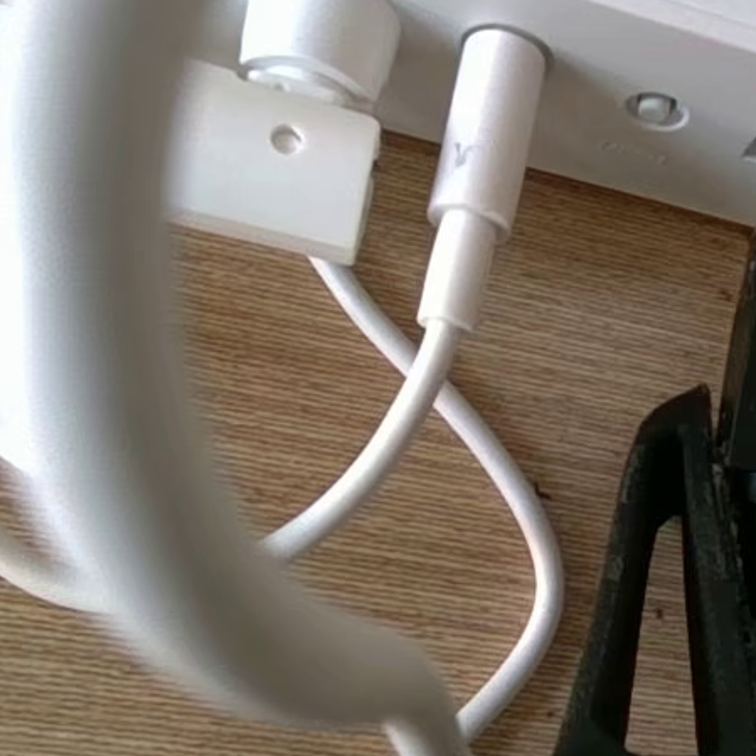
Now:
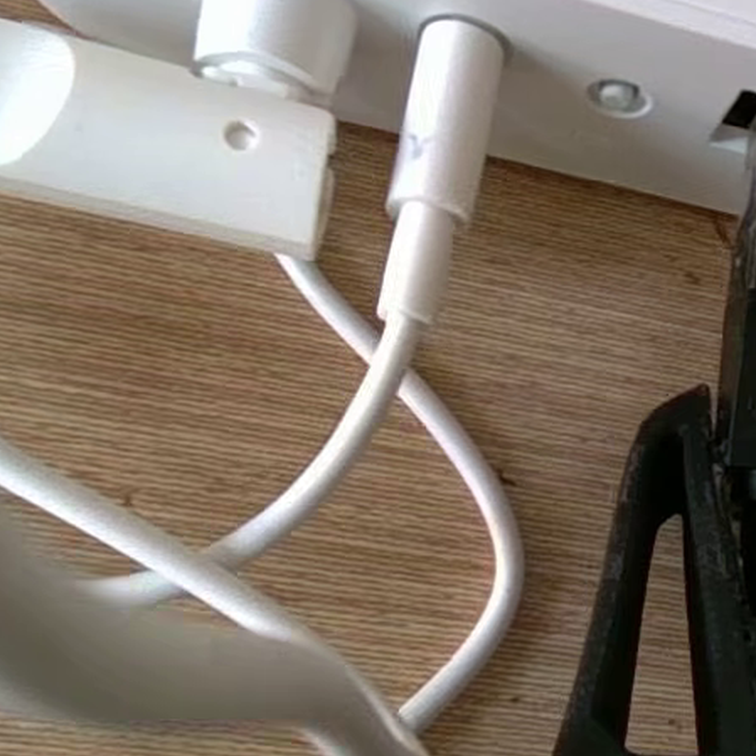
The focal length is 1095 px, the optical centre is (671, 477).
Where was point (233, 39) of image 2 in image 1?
[279, 43]
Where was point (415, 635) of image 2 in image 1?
[451, 648]
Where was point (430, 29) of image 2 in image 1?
[473, 38]
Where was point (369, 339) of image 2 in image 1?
[407, 351]
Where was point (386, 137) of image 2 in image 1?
[426, 147]
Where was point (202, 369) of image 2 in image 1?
[241, 380]
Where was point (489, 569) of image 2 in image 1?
[528, 584]
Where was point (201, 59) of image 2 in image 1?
[246, 62]
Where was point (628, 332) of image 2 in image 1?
[661, 348]
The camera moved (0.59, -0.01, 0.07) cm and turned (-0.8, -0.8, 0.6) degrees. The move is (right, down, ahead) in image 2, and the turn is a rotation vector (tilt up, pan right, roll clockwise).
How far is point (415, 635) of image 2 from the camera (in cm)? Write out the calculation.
In image 1: (451, 648)
Lens distortion: small
Corrected for the turn = (451, 648) rotated by (0.8, 0.8, -0.6) degrees = (469, 634)
Shift in x = 469 − 415 = 54 px
Pixels from centre = 469 − 671 = -202 px
Depth = (focal length × move right − pixels from centre × move ahead) / shift = (1095 × 0.59 − (-202) × 0.07) / 54 = (646.05 − (-14.14)) / 54 = 660.19 / 54 = 12.2 cm
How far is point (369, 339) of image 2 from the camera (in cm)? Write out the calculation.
In image 1: (407, 351)
Lens distortion: small
Corrected for the turn = (407, 351) rotated by (0.8, 0.8, -0.6) degrees = (421, 339)
Shift in x = 421 − 369 = 52 px
Pixels from centre = 421 − 671 = -250 px
Depth = (focal length × move right − pixels from centre × move ahead) / shift = (1095 × 0.59 − (-250) × 0.07) / 52 = (646.05 − (-17.5)) / 52 = 663.55 / 52 = 12.8 cm
